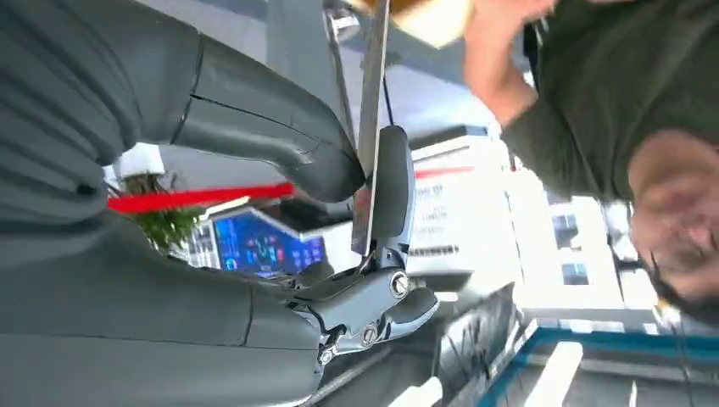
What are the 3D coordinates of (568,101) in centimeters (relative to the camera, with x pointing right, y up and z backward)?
(38.8, 19.5, -67.7)

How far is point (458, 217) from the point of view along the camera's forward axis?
472.6 centimetres

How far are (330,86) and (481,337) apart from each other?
7.915 ft

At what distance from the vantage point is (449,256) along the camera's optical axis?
482.1cm

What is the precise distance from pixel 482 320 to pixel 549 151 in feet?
8.42

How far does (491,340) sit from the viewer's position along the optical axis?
309.5cm

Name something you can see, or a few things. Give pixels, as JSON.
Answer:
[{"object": "thin card", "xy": [372, 111]}]

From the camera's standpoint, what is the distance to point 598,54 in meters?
0.63

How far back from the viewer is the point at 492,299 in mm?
3068

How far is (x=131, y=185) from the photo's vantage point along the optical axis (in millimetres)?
2505

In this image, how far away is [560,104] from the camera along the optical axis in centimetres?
68.9

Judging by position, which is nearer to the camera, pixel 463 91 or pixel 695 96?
pixel 695 96

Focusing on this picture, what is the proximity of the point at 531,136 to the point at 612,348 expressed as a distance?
125.78 inches

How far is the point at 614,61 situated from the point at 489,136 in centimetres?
475.7

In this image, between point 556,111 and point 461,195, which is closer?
point 556,111

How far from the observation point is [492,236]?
4.60 meters

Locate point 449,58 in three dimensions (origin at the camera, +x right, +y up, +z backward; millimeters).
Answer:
(657, 1077, -2676)

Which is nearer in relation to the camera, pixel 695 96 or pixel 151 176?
pixel 695 96
